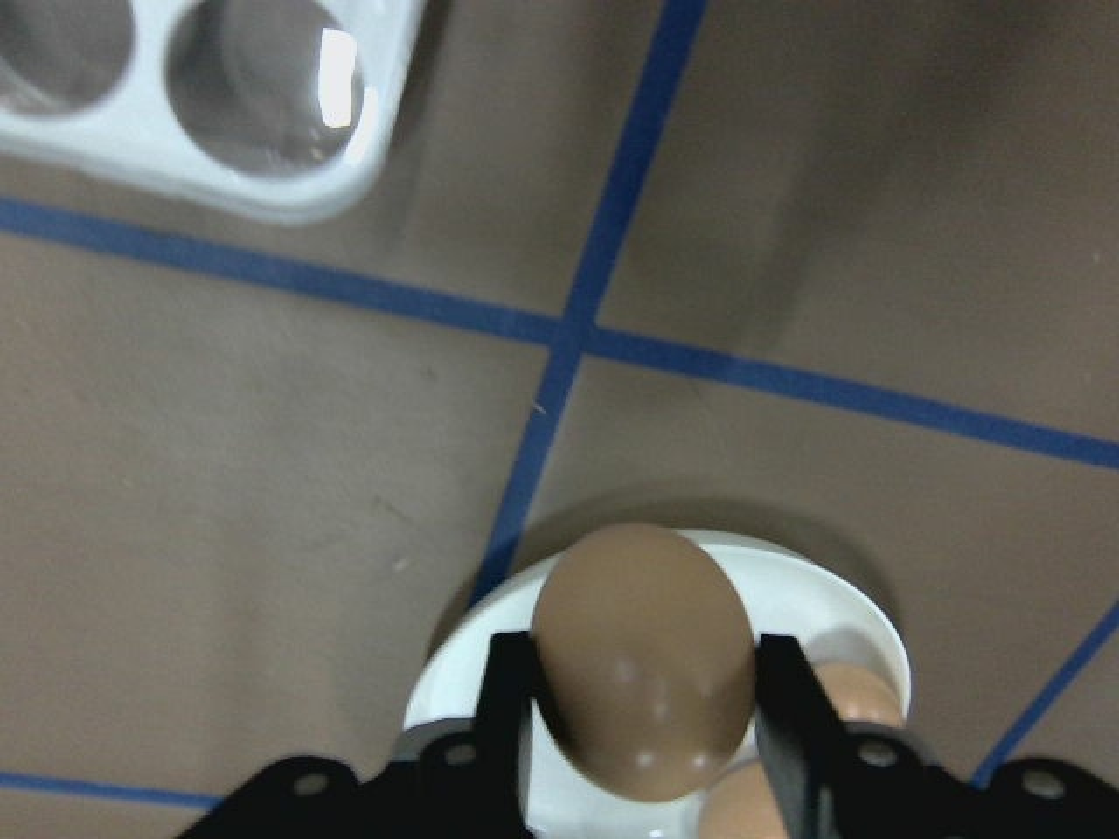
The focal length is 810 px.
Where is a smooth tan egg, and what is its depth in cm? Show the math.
Location: (642, 637)
Edges: (545, 675), (753, 647)
Apparent size = sqrt((753 - 545)^2 + (675 - 647)^2) = 210 px
Real size: about 3.7 cm
Distance = focal length * real size / apparent size = 810 * 3.7 / 210 = 14.3 cm
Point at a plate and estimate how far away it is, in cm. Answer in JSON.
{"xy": [794, 598], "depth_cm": 28.4}
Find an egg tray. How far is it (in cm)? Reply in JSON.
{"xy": [250, 109], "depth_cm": 19.5}
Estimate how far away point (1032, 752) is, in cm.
35.0
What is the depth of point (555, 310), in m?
0.23
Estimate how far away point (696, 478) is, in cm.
26.3
